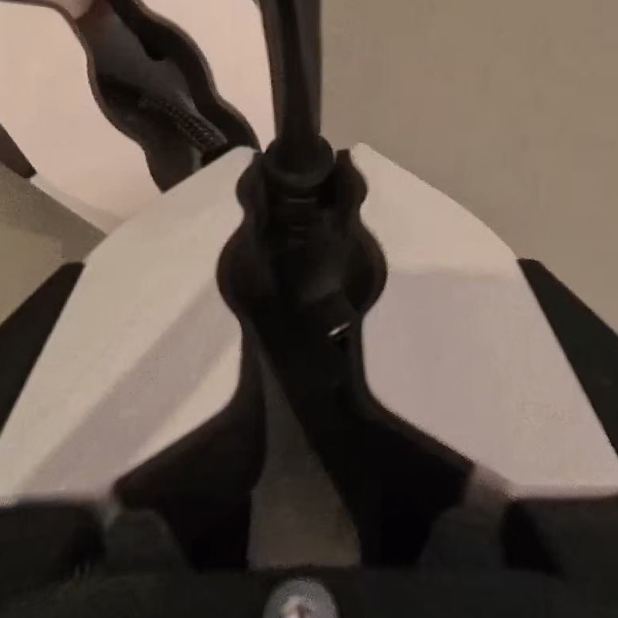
- camera-to-point at (186, 64) distance: 0.161 metres
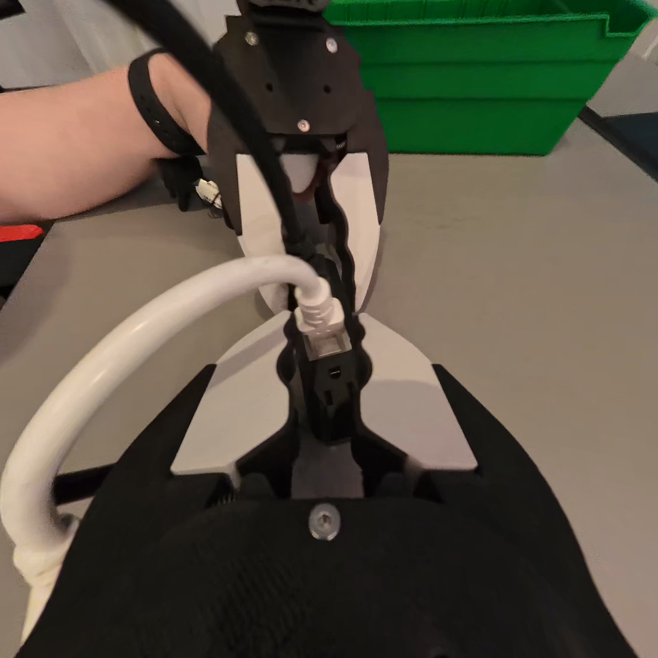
- camera-to-point at (254, 497) distance: 0.057 metres
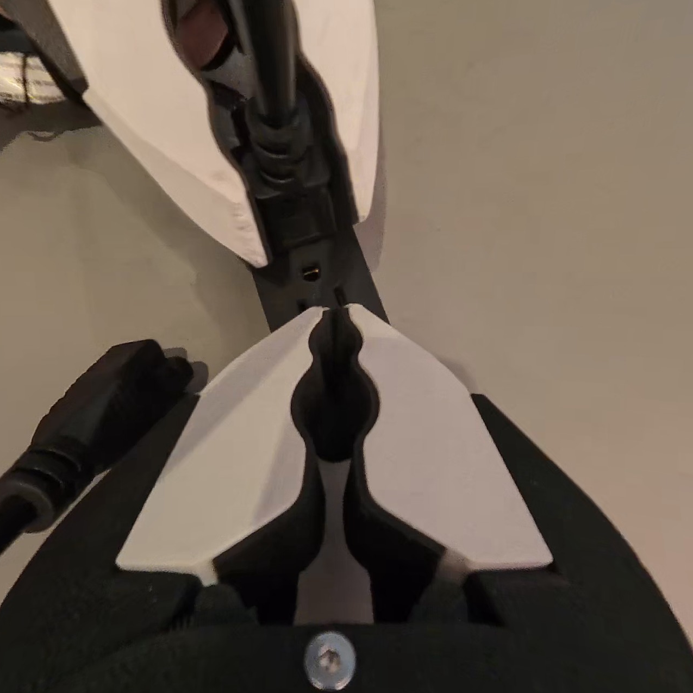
- camera-to-point at (478, 215) distance: 0.188 metres
